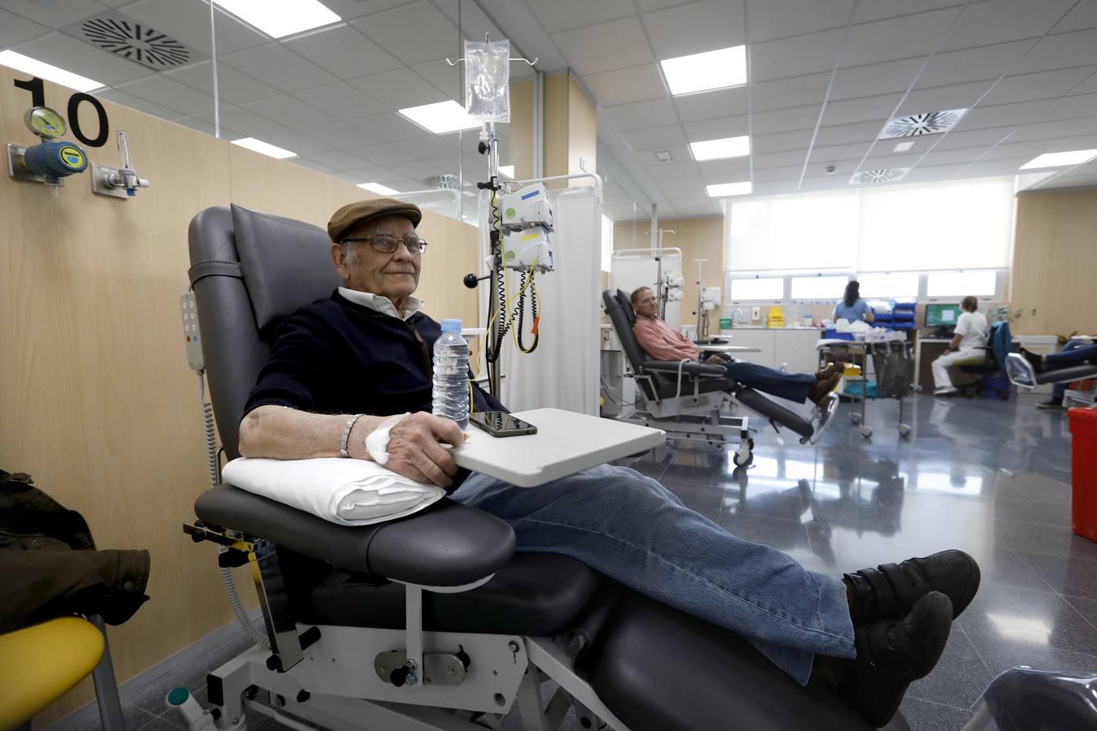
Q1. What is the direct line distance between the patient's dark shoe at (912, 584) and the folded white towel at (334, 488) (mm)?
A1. 932 mm.

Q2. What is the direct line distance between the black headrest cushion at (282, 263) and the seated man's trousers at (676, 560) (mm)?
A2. 1002 mm.

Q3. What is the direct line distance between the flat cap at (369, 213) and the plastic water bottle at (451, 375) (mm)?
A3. 449 mm.

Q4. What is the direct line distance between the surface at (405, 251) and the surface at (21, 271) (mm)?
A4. 793 mm.

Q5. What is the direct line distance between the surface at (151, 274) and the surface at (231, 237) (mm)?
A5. 437 mm.

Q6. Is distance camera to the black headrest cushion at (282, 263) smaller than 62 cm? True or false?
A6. False.

